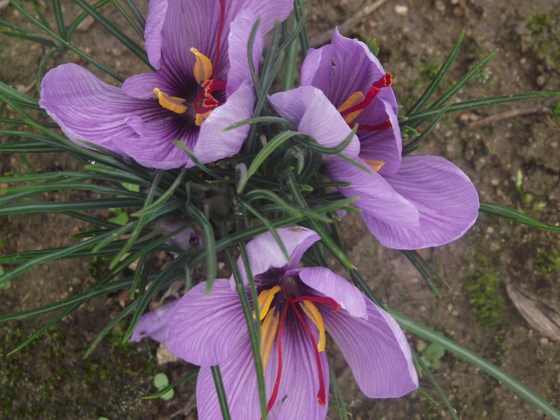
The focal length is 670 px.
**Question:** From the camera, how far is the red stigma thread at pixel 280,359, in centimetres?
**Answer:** 15.2

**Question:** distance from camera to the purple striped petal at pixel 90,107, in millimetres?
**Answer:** 157

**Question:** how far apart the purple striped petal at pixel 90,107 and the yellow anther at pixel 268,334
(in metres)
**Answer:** 0.068

